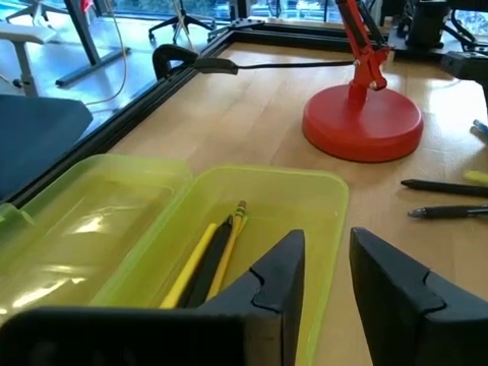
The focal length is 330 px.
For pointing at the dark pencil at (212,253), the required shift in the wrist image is down.
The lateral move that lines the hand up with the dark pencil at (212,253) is 7 cm to the left.
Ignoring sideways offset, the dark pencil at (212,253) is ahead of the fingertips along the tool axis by 14 cm.
